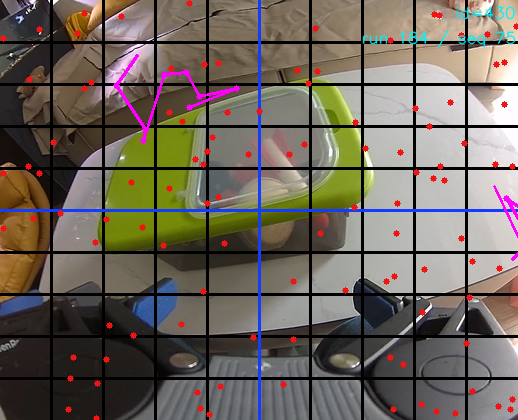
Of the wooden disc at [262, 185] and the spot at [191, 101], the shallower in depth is the wooden disc at [262, 185].
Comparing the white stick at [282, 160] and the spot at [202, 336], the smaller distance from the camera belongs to the white stick at [282, 160].
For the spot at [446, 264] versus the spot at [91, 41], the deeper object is the spot at [91, 41].
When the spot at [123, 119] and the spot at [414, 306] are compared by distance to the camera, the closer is the spot at [414, 306].
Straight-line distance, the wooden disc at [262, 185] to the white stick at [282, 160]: 39 millimeters.
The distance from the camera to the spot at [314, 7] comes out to 897 millimeters.
